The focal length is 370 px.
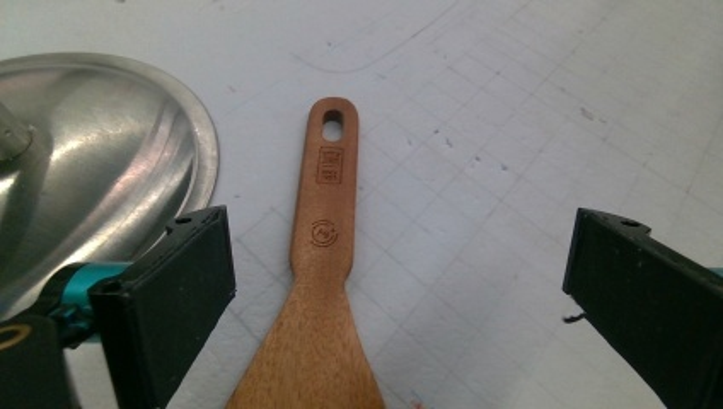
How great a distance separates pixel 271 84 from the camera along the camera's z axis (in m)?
0.198

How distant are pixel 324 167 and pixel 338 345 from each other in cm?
7.5

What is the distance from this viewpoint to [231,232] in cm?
15.4

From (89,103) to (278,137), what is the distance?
8.8 cm

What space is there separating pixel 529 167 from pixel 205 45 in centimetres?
18.9

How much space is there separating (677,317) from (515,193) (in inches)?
4.70

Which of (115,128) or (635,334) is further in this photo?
(115,128)

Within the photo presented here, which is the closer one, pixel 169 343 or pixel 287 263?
pixel 169 343

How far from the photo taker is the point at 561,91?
223 mm

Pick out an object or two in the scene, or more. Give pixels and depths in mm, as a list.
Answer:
- spatula (319, 256): 144 mm

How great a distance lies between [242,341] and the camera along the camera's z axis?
5.24 inches

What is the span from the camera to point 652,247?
7.3 cm

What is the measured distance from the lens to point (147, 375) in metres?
0.061

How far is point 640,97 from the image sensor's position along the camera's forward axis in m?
0.228

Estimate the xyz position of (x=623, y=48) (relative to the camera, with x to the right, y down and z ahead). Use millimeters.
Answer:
(180, -108, 253)

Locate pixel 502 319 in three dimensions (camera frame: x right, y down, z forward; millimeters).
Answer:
(56, 46, 148)

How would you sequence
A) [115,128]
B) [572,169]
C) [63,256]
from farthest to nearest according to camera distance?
1. [572,169]
2. [115,128]
3. [63,256]

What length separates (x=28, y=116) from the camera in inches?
6.33
